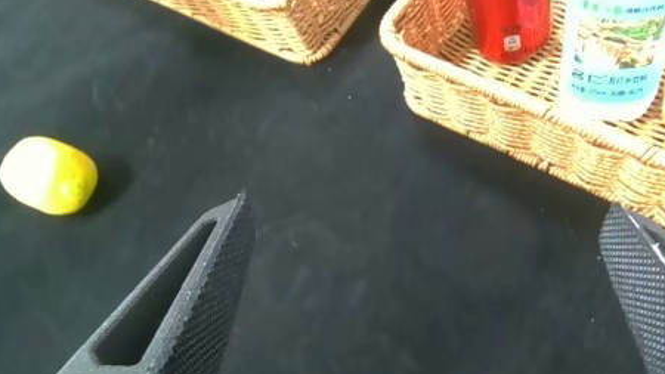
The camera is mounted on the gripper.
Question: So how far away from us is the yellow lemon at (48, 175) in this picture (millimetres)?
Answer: Approx. 398 millimetres

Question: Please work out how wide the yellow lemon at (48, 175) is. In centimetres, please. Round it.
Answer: Approx. 7 centimetres

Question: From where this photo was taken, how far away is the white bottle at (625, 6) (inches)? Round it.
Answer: Approx. 9 inches

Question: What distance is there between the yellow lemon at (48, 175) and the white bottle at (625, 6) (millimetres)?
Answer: Approx. 438 millimetres

